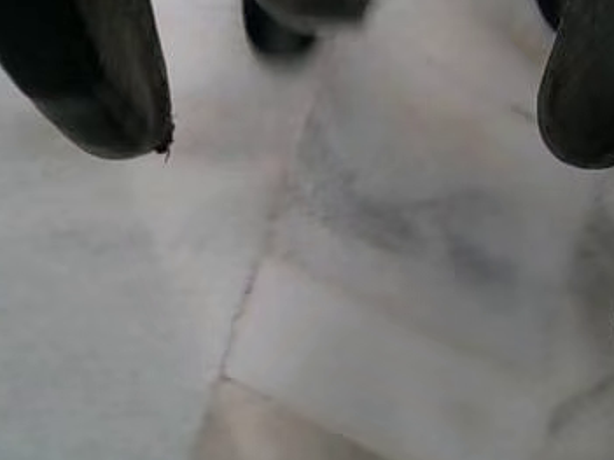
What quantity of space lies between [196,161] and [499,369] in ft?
1.09

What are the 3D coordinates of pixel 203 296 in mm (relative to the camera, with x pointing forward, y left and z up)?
(620, 89, -57)

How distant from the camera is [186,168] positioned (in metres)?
0.61

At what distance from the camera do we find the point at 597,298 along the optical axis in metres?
0.65

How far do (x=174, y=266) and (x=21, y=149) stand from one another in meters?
0.16

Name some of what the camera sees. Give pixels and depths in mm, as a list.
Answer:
- marble floor (46,341): 616 mm

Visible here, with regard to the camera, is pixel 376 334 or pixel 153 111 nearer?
pixel 153 111

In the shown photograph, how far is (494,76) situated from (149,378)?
0.41 meters

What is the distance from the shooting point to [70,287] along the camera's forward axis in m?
0.61

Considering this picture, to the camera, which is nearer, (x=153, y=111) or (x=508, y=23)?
(x=153, y=111)

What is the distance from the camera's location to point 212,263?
0.62m

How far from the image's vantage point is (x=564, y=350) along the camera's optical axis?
649 millimetres

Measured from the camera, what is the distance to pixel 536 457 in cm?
65.6

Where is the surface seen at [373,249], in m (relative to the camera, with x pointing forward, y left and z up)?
(0.626, -0.059, -0.017)

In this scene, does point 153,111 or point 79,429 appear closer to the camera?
point 153,111

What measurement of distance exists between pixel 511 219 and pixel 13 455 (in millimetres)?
482

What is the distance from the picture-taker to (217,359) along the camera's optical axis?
0.62 meters

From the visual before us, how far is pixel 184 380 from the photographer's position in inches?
24.62
